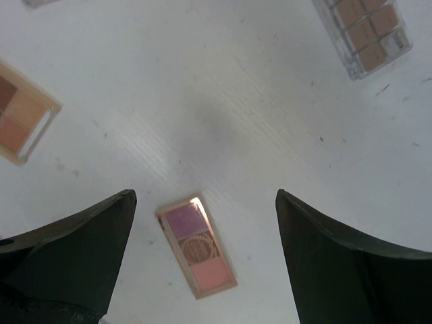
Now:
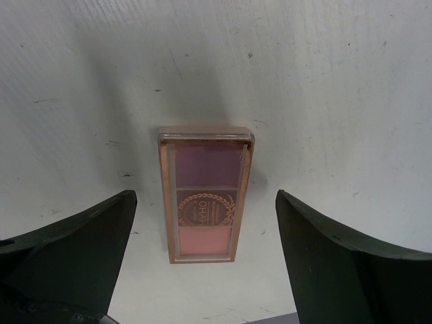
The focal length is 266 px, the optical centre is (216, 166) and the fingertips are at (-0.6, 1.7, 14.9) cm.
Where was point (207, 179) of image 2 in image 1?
[188, 227]
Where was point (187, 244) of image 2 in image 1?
[199, 278]
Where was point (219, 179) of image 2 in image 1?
[194, 225]
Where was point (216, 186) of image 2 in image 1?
[196, 231]
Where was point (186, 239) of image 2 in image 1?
[197, 275]
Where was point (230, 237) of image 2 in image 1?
[224, 265]
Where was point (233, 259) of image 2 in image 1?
[236, 283]
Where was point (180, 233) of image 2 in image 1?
[191, 271]
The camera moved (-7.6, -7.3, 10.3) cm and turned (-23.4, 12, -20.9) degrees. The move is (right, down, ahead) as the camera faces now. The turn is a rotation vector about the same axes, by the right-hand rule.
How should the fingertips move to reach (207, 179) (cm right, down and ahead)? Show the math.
In image 1: (188, 227)
Lens distortion: small
With the camera's turn undone = (188, 227) rotated by (23.4, -12, 20.9) degrees = (129, 94)
Shift in y = 94 − 179 = -85 px
Pixels from centre = 94 − 166 = -72 px
Depth = (focal length × move down − pixels from centre × move ahead) / shift = (266 × (-7.3) − (-72) × 10.3) / (-85) = (-1941.8 − (-741.6)) / (-85) = -1200.2 / (-85) = 14.1 cm
Right of the camera = (x − centre x) × depth / focal length = (207 − 216) × 14.1 / 266 = -0.5 cm
Down from the camera = (y − centre y) × depth / focal length = (179 − 166) × 14.1 / 266 = 0.7 cm
From the fingertips = (right, down, depth) − fingertips = (-0.5, 0.7, 14.1) − (-0.6, 1.7, 14.9) = (0.1, -1.0, -0.8) cm
Between the fingers? maybe
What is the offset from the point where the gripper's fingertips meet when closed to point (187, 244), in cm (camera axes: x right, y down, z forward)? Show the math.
In image 1: (199, 278)
Lens distortion: small
With the camera's turn undone = (199, 278) rotated by (23.4, -12, 20.9) degrees = (126, 145)
Shift in y = 145 − 244 = -99 px
Pixels from centre = 145 − 166 = -21 px
Depth = (focal length × move down − pixels from centre × move ahead) / shift = (266 × (-7.3) − (-21) × 10.3) / (-99) = (-1941.8 − (-216.3)) / (-99) = -1725.5 / (-99) = 17.4 cm
Right of the camera = (x − centre x) × depth / focal length = (187 − 216) × 17.4 / 266 = -1.9 cm
Down from the camera = (y − centre y) × depth / focal length = (244 − 166) × 17.4 / 266 = 5.1 cm
From the fingertips = (right, down, depth) − fingertips = (-1.9, 5.1, 17.4) − (-0.6, 1.7, 14.9) = (-1.3, 3.4, 2.5) cm
Between the fingers? no
